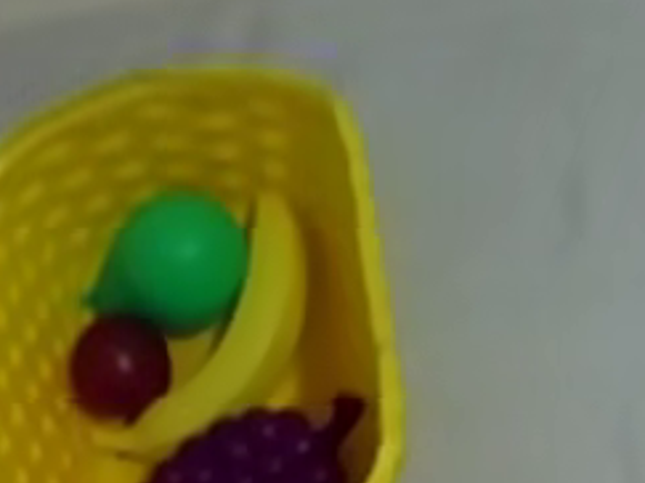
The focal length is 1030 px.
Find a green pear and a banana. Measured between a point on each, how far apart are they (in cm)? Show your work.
Green pear: pixel (173, 258), depth ≈ 48.0 cm
Banana: pixel (258, 317), depth ≈ 47.7 cm
Difference in the image plane ≈ 4.9 cm
Depth difference = 48.0 - 47.7 = 0.3 cm
Straight-line distance = √(difference in the image plane² + depth difference²) = √(4.9² + 0.3²) = 4.9 cm
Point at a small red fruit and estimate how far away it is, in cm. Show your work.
Pixel: (120, 367)
Edges: (120, 317), (120, 420)
Size in pixels = 420 - 317 = 103 px
Actual size ≈ 5.0 cm
Depth = focal length · actual size / size in pixels = 1030 · 5.0 / 103 = 50.0 cm
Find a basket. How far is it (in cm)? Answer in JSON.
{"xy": [19, 224], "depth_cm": 46.3}
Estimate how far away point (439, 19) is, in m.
0.587
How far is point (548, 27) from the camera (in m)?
0.573
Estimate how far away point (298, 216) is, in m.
0.500
